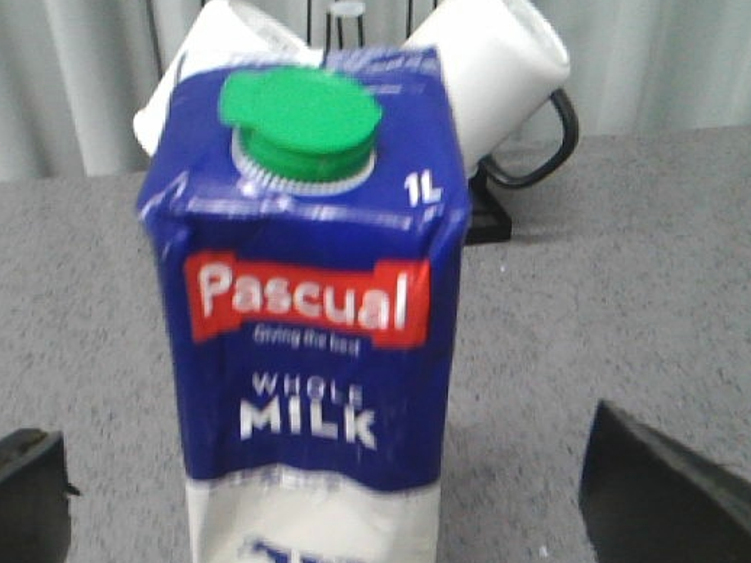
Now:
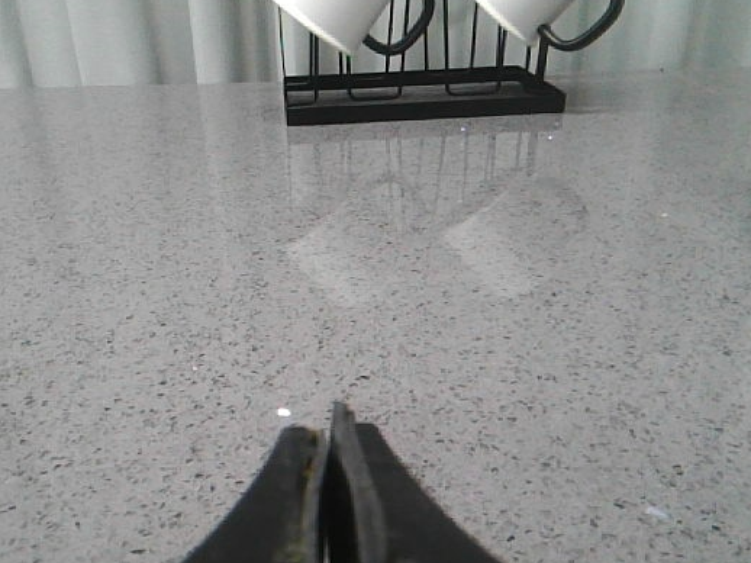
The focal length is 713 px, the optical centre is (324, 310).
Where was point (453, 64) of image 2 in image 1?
hidden
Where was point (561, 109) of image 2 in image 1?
[508, 237]
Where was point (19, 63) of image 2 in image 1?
out of view
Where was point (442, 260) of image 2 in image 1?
out of view
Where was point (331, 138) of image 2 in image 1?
hidden
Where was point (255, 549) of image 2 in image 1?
on the gripper
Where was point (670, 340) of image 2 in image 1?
out of view
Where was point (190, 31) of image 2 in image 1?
[72, 108]
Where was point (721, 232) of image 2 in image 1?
hidden
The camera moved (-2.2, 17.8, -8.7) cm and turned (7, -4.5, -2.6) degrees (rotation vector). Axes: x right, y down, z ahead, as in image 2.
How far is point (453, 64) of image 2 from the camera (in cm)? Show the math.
Match in image 1: hidden, so can't triangulate
Depth ~ 69.0 cm
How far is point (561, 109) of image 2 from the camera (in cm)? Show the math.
Match in image 1: (508, 237)
Lens distortion: small
Corrected for the turn = (508, 237) rotated by (-7, 4.5, 2.6) degrees = (569, 334)
Disparity in y = 334 - 109 = 225 px
Pixels from centre = 334 - 310 = 24 px
Depth = (focal length * move down - pixels from centre * move ahead) / disparity = (713 * 17.8 - 24 * (-8.7)) / 225 = (12691.4 - (-208.8)) / 225 = 12900.2 / 225 = 57.3 cm
